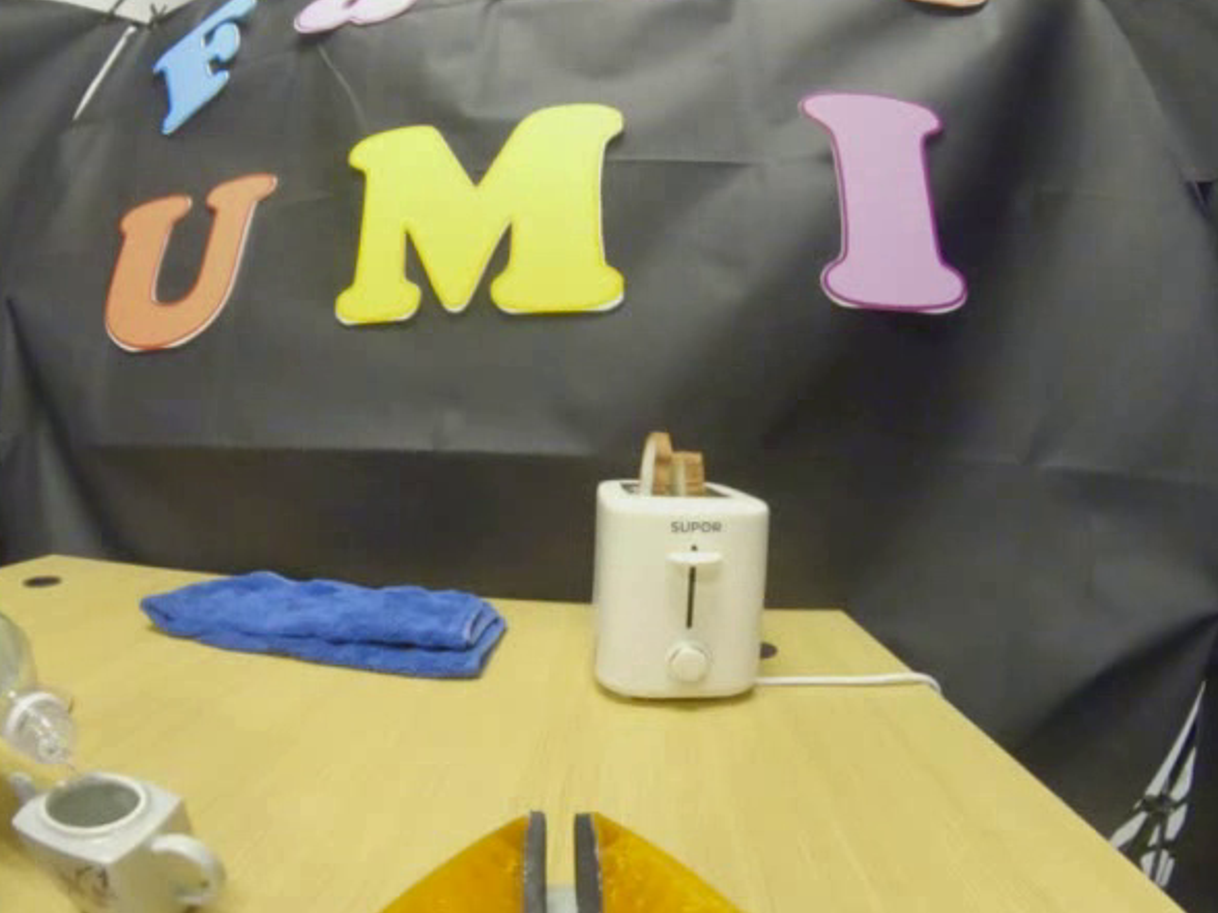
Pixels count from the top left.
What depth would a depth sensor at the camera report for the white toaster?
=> It's roughly 44.7 cm from the lens.
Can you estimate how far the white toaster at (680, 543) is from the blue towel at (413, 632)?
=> Close to 24.5 cm.
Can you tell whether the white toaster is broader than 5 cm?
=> yes
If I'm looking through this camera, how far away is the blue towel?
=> Approximately 53.9 cm.
